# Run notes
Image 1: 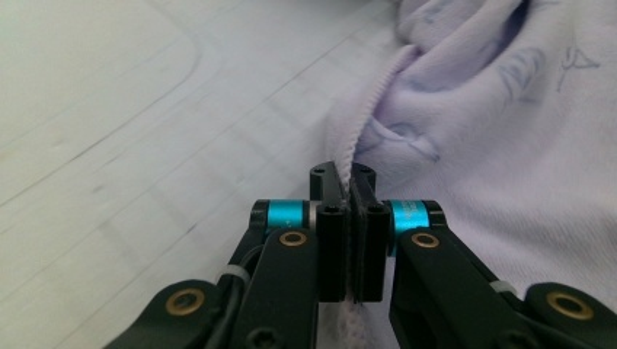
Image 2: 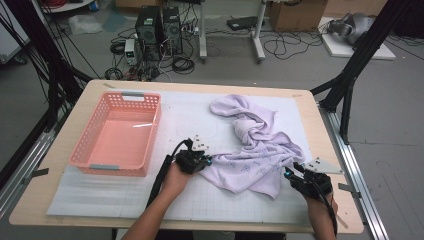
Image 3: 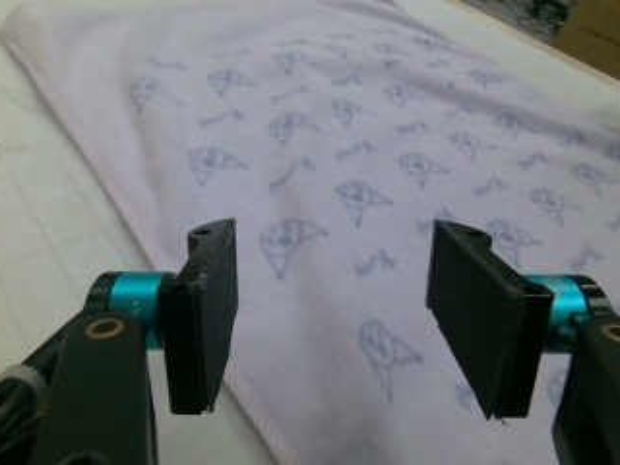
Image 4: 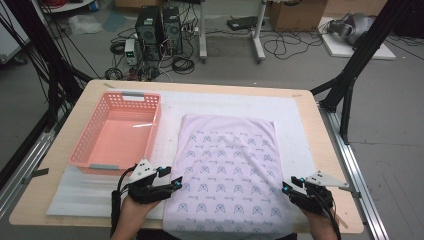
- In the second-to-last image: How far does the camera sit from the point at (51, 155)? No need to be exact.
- roughly 18 cm
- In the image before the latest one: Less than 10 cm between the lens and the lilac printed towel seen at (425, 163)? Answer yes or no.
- no
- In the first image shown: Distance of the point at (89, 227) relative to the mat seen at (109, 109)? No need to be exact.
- roughly 5 cm
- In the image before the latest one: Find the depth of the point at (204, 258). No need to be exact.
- roughly 8 cm
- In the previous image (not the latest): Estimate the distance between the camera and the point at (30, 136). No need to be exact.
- roughly 19 cm
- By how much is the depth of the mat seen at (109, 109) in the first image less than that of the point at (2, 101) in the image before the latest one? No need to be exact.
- 7 cm
